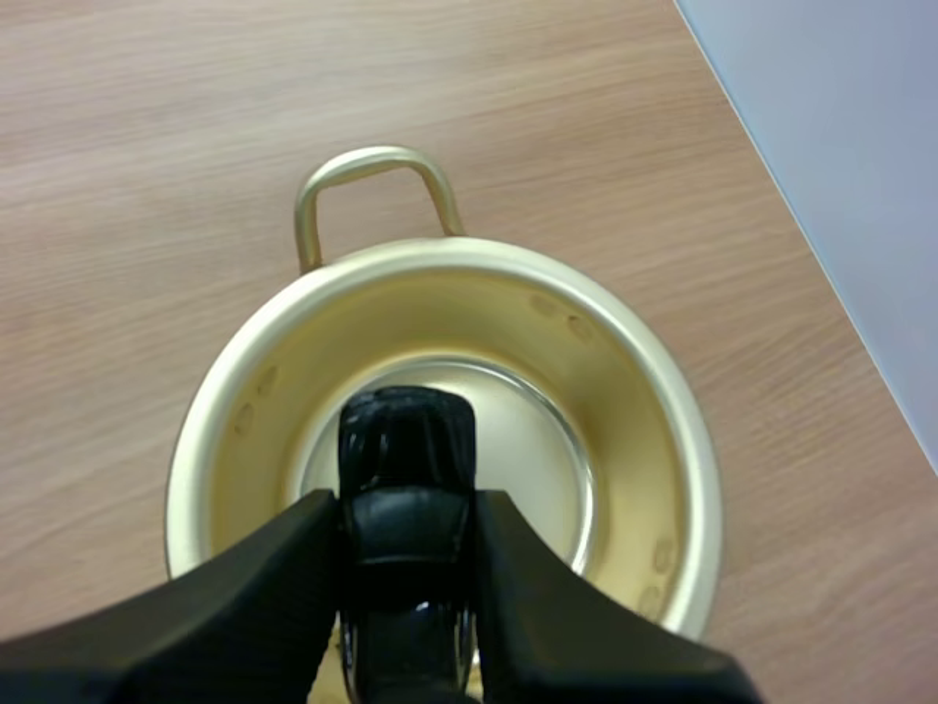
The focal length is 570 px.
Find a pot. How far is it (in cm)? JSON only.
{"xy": [594, 439], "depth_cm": 23.5}
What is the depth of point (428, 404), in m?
0.109
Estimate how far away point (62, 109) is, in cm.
28.0
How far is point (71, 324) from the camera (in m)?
0.246
